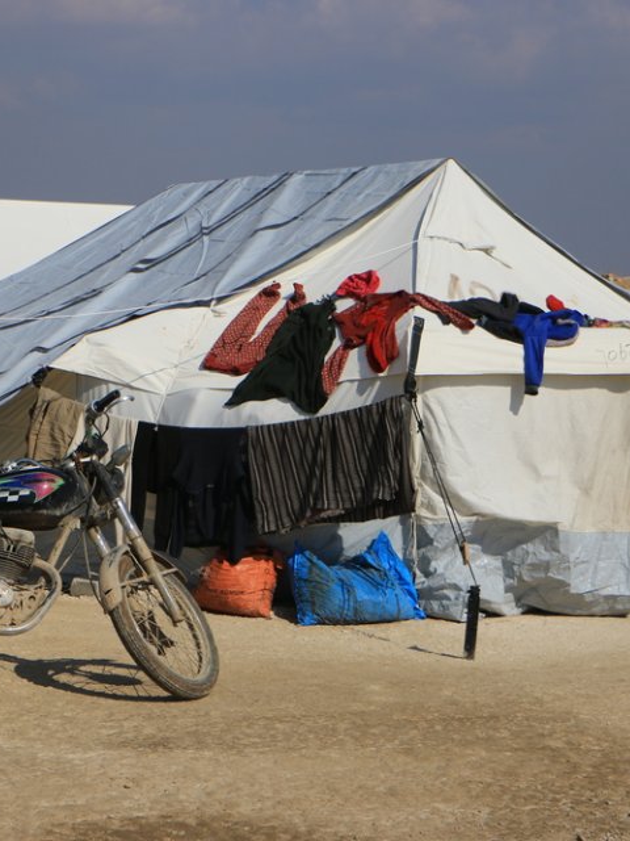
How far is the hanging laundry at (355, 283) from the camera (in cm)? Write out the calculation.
Edge pixels: (334, 293), (381, 282)
Real span ≈ 33.0 cm
Apparent span = √((381 - 334)² + (293 - 282)²) = 48 px
Focal length ≈ 1330 px
Depth = focal length × real span / apparent span = 1330 × 33.0 / 48 = 914.4 cm
